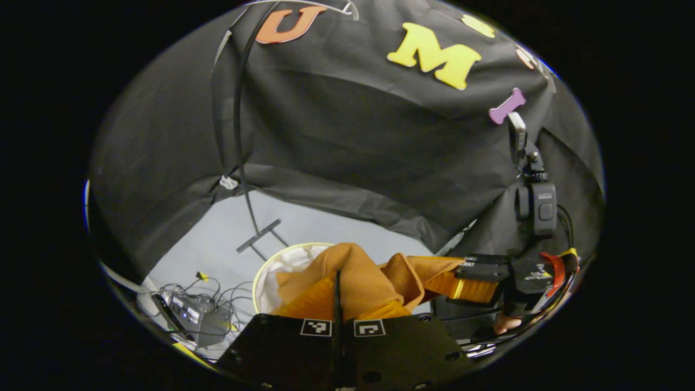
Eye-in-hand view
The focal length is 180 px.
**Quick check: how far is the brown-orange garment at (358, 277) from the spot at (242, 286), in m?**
0.948

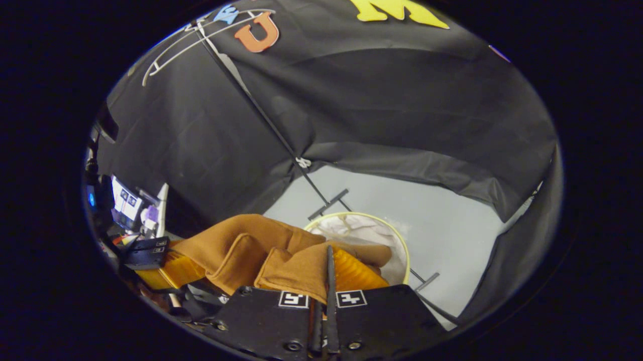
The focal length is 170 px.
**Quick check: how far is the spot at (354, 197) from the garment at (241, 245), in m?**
1.043

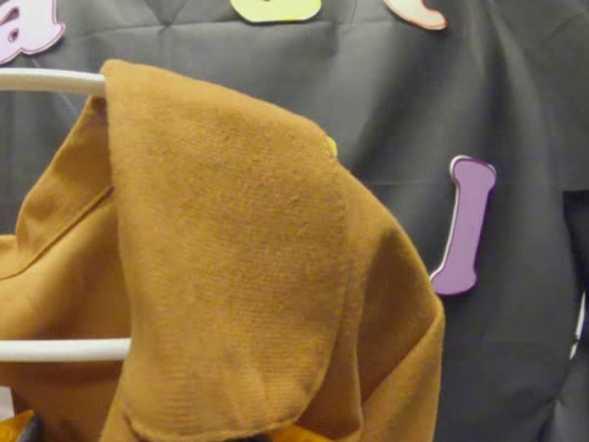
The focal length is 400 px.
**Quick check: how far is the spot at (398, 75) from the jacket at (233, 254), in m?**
0.792

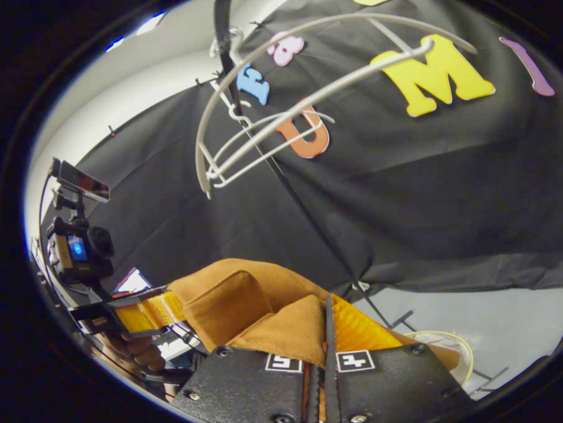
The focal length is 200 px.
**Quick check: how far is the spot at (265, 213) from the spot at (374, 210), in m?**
0.560

